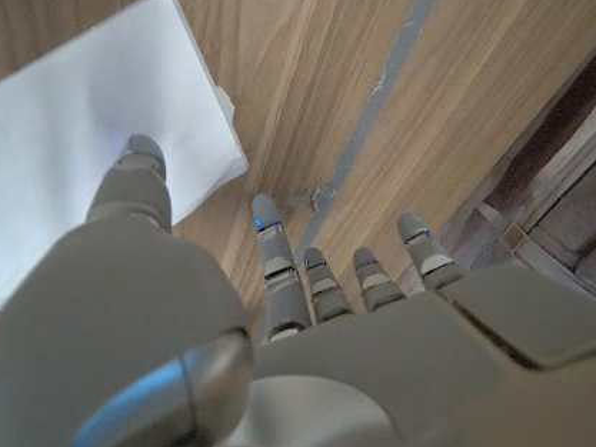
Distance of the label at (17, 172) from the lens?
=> 0.131 metres.
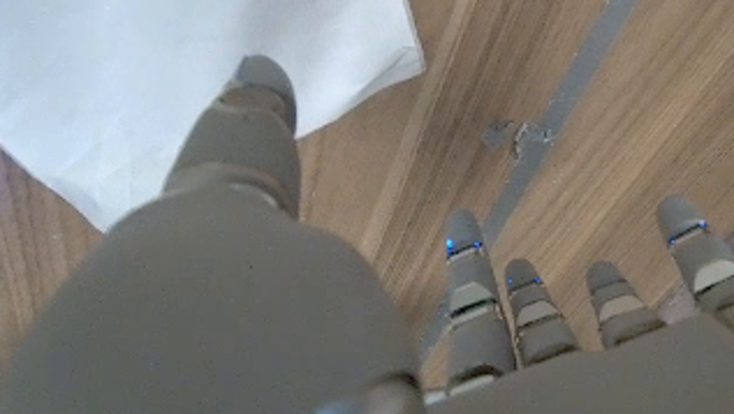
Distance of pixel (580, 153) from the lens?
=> 0.296 metres.
